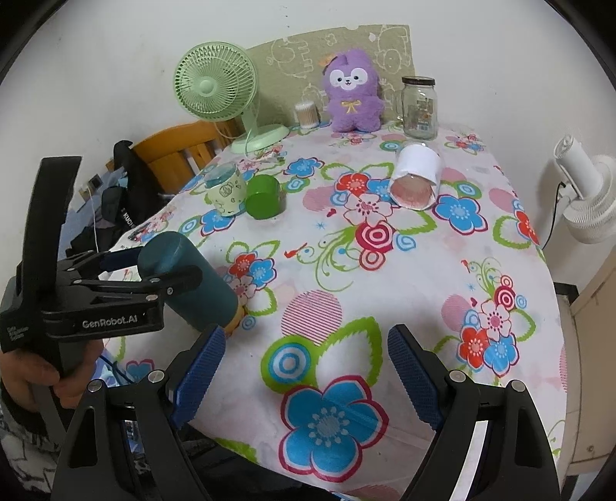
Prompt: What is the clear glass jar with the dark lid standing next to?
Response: The glass jar is standing next to the purple plush toy.

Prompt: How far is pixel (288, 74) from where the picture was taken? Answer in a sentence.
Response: The camera is 51.6 cm from pixel (288, 74).

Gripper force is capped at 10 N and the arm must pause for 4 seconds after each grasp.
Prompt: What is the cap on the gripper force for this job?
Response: The gripper force is capped at 10 N.

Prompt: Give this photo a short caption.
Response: Grippers at work over a flowery tablecloth

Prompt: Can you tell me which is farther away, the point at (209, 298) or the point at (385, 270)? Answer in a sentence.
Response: The point at (385, 270) is deeper.

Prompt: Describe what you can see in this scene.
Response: A table with a bright floral cloth holds several items, including a fan, a soft toy, a glass jar and some cups. A hand at the left holds a black gripper device that is grasping a dark teal cylindrical object. Two more dark gripper fingers reach in from the bottom of the view, and a white fan is at the right.

